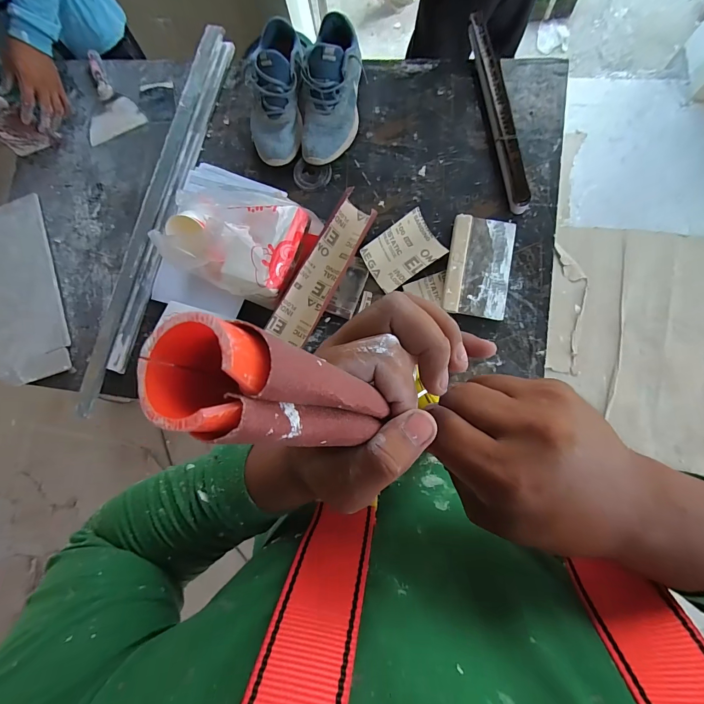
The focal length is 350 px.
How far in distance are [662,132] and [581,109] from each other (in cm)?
31.1

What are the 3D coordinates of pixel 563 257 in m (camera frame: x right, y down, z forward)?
(0.837, -0.375, 1.416)

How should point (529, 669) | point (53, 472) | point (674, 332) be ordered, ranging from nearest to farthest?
point (529, 669) < point (674, 332) < point (53, 472)

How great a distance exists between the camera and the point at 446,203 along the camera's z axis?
0.707 meters

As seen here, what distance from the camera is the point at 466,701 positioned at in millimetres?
154

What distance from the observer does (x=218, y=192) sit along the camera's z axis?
667mm

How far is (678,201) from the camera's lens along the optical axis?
141.9 cm

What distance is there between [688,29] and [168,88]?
229.9cm

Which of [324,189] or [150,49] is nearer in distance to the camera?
[324,189]

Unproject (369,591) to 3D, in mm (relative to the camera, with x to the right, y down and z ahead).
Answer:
(9, 137, 197)

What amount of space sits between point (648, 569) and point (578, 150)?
176.5cm

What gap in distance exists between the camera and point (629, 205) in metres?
1.434

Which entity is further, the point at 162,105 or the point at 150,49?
the point at 150,49

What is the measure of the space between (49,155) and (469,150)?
3.058ft

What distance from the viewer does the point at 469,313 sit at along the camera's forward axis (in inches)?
25.91

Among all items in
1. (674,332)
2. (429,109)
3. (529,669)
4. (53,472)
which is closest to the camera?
(529,669)

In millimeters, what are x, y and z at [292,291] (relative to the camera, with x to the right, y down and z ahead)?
(-117, -116, 671)

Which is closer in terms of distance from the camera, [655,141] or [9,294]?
[9,294]

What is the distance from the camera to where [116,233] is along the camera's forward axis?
75.8cm

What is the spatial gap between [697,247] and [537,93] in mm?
1194

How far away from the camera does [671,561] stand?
18.4 cm

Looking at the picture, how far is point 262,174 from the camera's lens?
2.455ft

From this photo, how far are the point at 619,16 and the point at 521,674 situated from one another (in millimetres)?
2567
